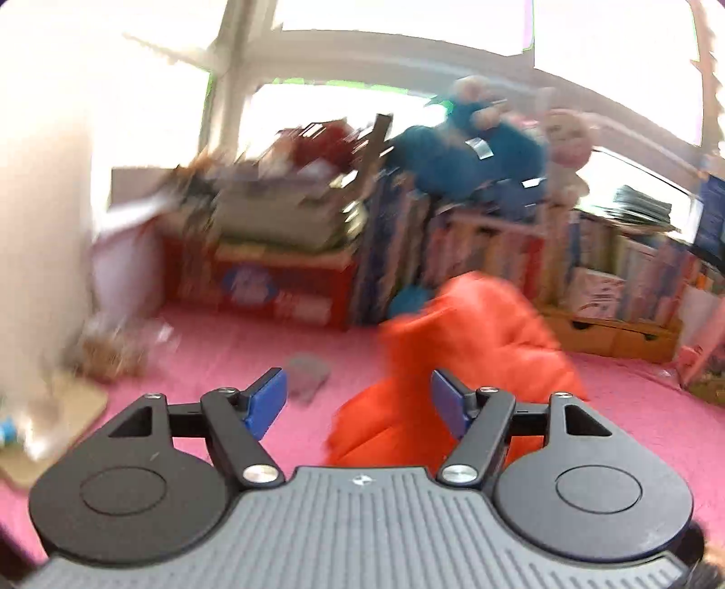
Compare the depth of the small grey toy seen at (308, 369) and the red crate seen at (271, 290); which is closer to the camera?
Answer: small grey toy
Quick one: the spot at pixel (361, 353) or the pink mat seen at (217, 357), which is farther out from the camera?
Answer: spot at pixel (361, 353)
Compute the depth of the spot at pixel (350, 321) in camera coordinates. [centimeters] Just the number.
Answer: 62
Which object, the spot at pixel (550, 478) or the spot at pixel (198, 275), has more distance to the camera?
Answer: spot at pixel (198, 275)
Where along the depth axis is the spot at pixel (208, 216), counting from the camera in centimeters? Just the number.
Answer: 53
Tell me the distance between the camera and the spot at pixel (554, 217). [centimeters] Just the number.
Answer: 61
